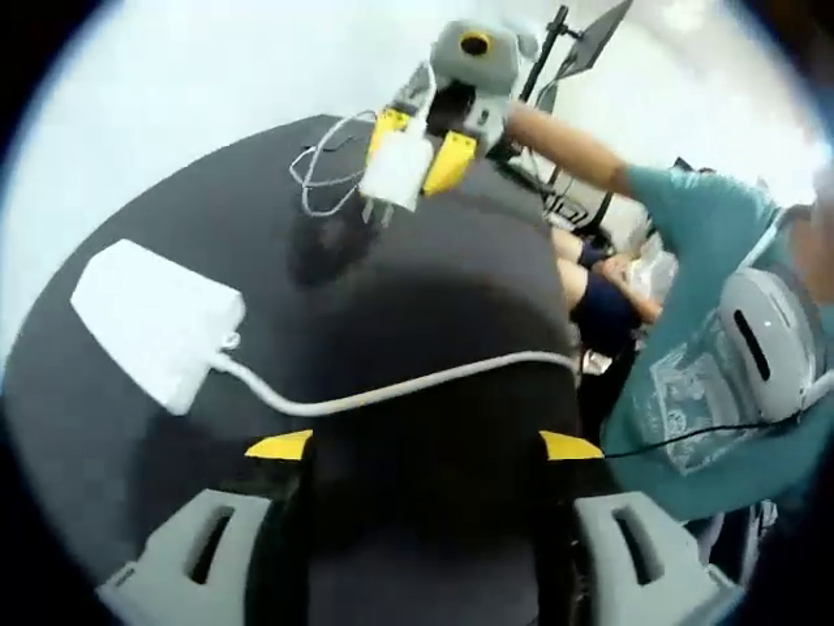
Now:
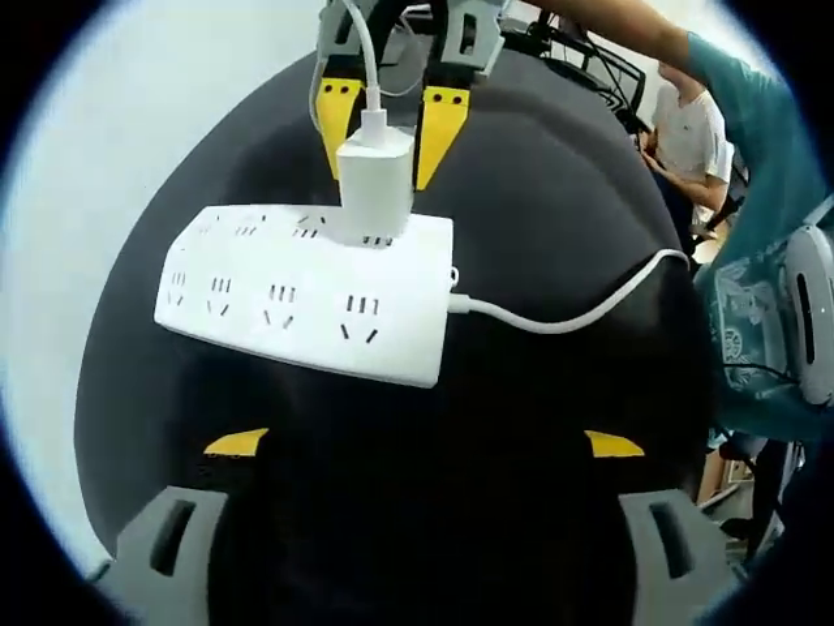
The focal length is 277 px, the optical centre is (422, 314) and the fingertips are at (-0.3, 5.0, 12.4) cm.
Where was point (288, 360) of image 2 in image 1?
[116, 359]
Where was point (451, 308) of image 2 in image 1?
[213, 363]
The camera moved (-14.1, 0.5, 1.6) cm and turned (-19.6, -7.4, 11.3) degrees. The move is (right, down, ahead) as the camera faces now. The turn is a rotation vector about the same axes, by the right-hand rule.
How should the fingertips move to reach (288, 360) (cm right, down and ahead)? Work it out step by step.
In image 1: (116, 359)
Lens distortion: too large to triangulate
Depth by eye: about 13.3 cm
Right of the camera: about -7.1 cm
Down from the camera: about 2.5 cm
From the fingertips = (right, down, depth) - fingertips = (-7.1, 2.5, 13.3) - (-0.3, 5.0, 12.4) = (-6.8, -2.5, 0.9) cm
Would closing now pinch that exact spot? no
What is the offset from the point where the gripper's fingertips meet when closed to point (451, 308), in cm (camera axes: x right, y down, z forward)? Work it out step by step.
In image 1: (213, 363)
Lens distortion: too large to triangulate
Depth by eye: about 16.5 cm
Right of the camera = (x - centre x) * depth / focal length = (451 - 422) * 16.5 / 277 = 1.7 cm
Down from the camera = (y - centre y) * depth / focal length = (308 - 314) * 16.5 / 277 = -0.4 cm
From the fingertips = (right, down, depth) - fingertips = (1.7, -0.4, 16.5) - (-0.3, 5.0, 12.4) = (2.0, -5.4, 4.1) cm
Would closing now pinch that exact spot? no
